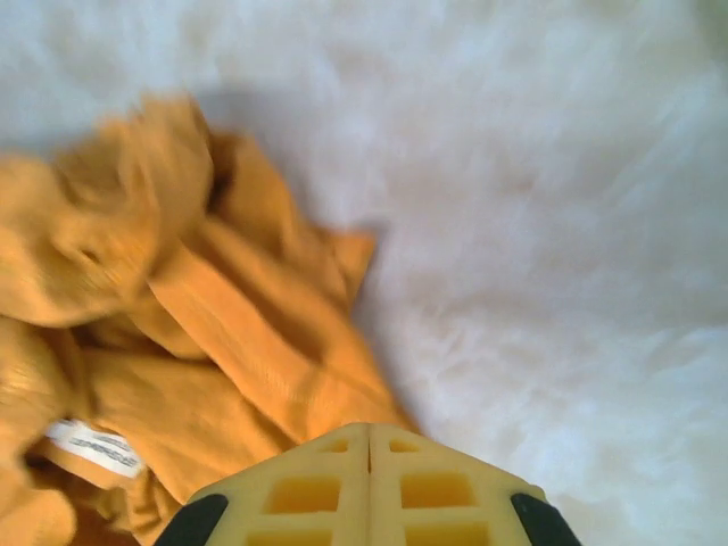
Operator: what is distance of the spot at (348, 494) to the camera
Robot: about 6.8 centimetres
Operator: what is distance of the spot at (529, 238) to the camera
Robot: about 25.0 centimetres
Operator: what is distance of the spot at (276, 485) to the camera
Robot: about 7.1 centimetres
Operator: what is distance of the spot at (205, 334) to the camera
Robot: about 20.8 centimetres
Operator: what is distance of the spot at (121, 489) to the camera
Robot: about 20.9 centimetres
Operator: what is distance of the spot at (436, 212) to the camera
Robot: about 26.6 centimetres
